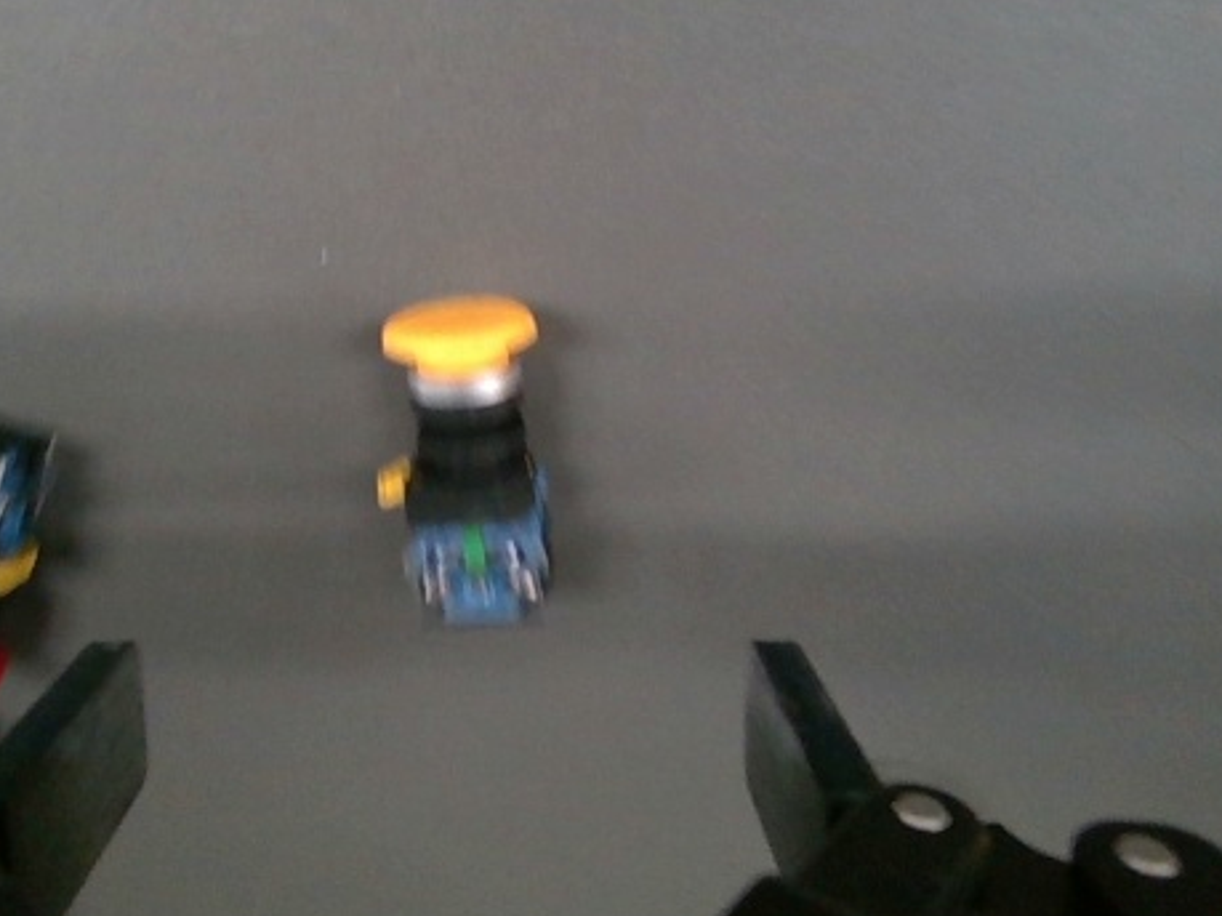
how long is the yellow button seen at [451, 336] actually, not in the image
Answer in cm.
=> 3.8 centimetres
What's the depth to the yellow button seen at [451, 336] in cm?
=> 25.7 centimetres
